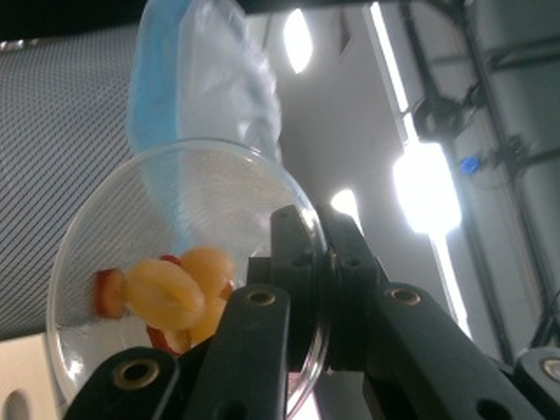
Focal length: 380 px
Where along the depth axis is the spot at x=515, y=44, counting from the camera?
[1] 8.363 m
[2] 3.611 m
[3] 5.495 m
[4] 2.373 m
[4] 2.373 m

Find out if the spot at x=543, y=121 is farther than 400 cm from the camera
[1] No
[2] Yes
[1] No

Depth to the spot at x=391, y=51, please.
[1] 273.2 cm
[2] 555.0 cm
[1] 273.2 cm

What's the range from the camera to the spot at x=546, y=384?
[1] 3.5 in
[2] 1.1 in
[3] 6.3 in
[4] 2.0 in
[4] 2.0 in

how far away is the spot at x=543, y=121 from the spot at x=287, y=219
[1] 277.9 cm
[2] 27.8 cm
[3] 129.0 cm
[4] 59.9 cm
[1] 277.9 cm

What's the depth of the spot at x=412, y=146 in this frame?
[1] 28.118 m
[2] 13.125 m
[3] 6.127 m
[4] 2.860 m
[4] 2.860 m

